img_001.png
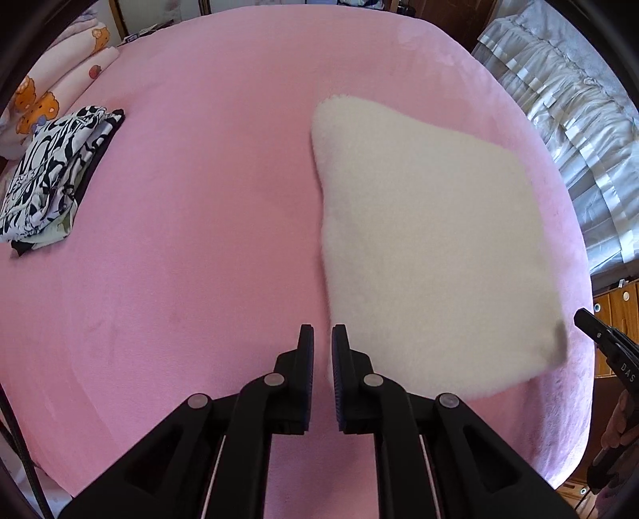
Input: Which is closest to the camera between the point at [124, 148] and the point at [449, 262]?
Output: the point at [449, 262]
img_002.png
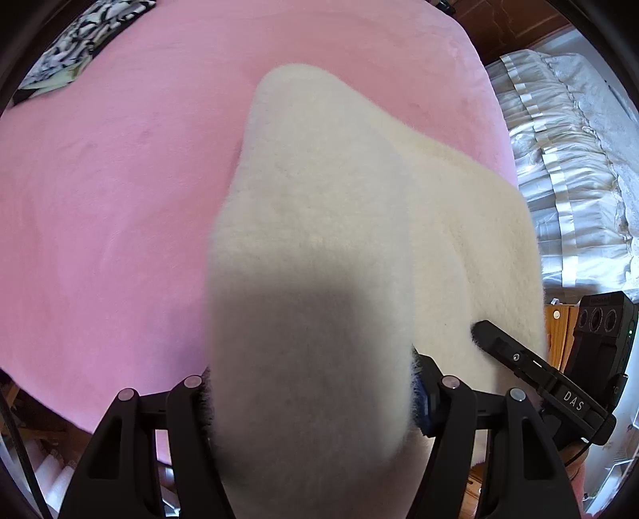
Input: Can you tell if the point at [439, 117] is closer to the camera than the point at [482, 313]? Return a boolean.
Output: false
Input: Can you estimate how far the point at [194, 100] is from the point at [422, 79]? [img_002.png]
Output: 0.424 meters
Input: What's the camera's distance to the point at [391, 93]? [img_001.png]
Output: 0.329 meters
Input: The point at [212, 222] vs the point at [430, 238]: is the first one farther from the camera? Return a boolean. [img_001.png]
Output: true
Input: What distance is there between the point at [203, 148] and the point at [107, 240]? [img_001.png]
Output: 0.175 meters
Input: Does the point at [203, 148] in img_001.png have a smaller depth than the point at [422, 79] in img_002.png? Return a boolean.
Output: true
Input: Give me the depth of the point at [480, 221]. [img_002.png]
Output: 0.189 meters
